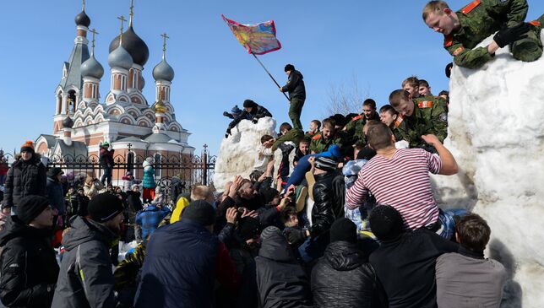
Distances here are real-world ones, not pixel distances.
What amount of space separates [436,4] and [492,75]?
82 cm

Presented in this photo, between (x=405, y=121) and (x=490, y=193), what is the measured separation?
1.94 metres

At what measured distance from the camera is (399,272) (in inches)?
97.7

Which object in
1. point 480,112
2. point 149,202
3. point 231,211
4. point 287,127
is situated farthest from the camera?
point 149,202

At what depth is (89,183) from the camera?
439 inches

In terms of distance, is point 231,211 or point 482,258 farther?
point 231,211

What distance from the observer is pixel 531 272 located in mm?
2494

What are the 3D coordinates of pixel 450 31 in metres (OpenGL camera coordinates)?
(1.46, 1.00, -3.19)

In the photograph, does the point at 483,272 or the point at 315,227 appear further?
the point at 315,227

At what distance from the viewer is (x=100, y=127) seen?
44.0m

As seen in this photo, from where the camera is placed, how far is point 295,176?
471 centimetres

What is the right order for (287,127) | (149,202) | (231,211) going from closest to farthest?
(231,211) < (287,127) < (149,202)

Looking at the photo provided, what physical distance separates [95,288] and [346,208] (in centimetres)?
195

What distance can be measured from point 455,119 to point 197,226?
7.23 ft

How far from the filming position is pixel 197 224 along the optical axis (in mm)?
2814

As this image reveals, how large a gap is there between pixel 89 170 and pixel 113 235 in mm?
27054

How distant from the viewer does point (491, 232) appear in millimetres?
2733

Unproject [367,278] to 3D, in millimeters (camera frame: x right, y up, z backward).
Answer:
(620, -809, -2558)

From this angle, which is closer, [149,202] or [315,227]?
[315,227]

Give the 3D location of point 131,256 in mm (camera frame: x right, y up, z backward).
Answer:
(-1137, -836, -3275)

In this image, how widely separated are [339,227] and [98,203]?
172 cm

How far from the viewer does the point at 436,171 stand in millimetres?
2877

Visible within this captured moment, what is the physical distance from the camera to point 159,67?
52102 mm
